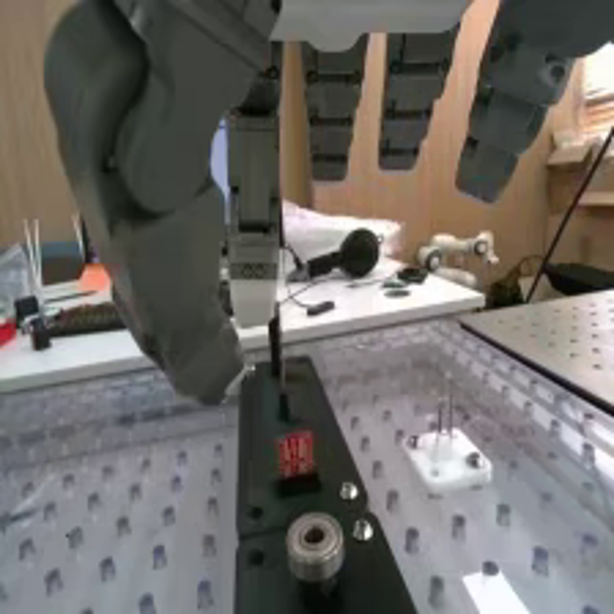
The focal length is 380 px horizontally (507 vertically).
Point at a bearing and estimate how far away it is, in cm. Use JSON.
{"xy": [316, 549], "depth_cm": 14.8}
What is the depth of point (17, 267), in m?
1.016
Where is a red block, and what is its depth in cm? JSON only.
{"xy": [297, 456], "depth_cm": 20.8}
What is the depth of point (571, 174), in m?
2.811
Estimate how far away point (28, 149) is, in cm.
239.5
